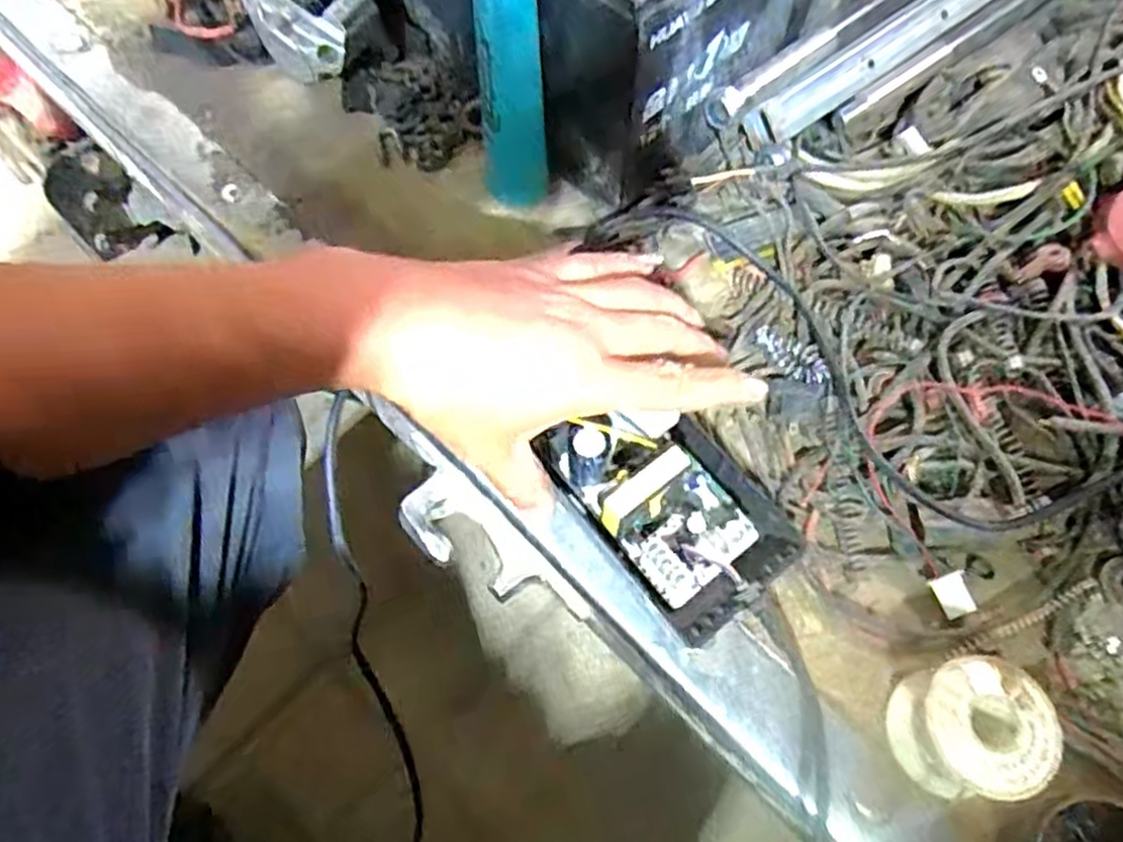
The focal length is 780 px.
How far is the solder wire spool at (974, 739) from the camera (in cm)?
34.1
